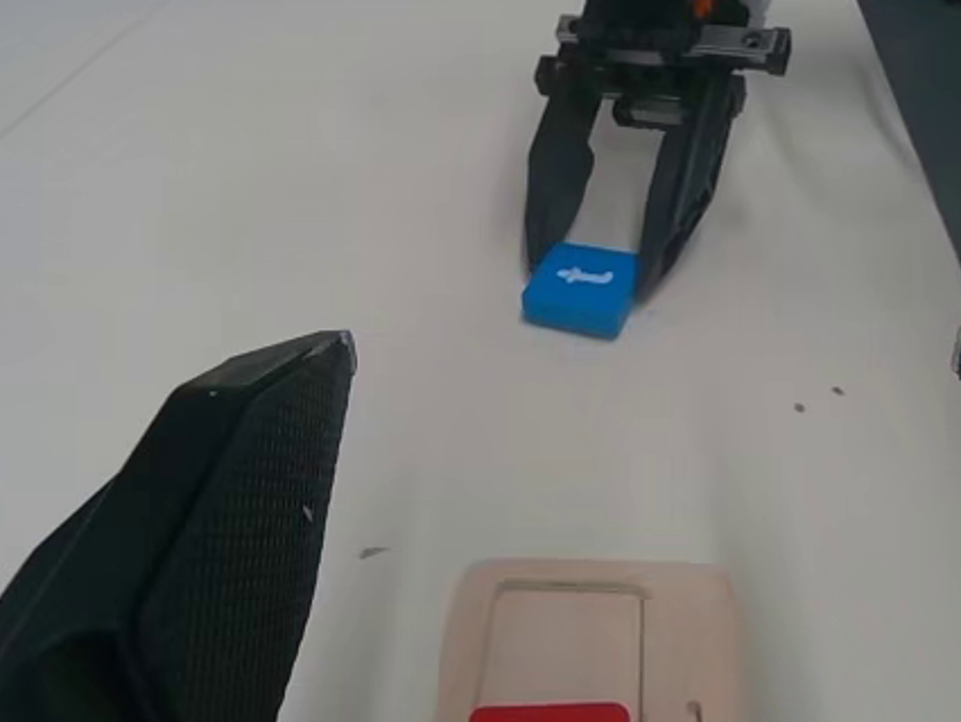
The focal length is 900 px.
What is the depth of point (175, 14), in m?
0.537
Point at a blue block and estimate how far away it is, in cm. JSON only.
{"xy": [579, 290], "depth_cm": 28.8}
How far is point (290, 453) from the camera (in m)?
0.083
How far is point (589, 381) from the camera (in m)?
0.270
